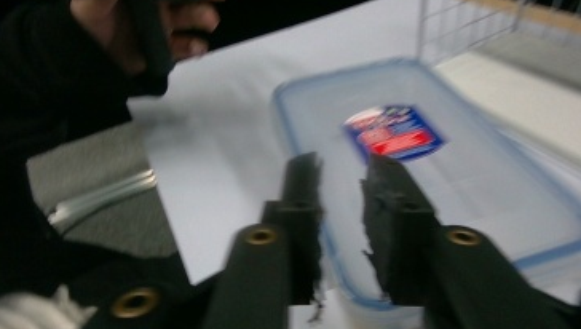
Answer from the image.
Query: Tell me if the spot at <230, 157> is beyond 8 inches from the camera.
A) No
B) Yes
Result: B
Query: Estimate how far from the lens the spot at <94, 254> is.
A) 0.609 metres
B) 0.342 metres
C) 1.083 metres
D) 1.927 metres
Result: B
